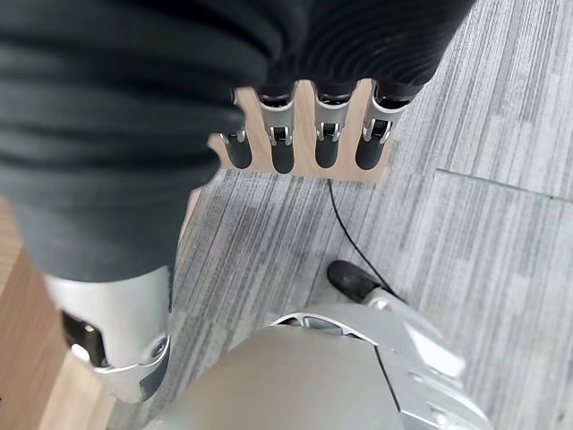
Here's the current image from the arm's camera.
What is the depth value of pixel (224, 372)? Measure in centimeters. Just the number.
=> 15.1
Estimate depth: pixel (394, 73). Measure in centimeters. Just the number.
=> 8.3
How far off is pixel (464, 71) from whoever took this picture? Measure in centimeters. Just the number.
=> 65.8
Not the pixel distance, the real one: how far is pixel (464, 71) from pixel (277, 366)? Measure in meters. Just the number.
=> 0.804
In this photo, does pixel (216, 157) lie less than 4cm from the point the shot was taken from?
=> No
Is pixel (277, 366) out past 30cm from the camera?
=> No
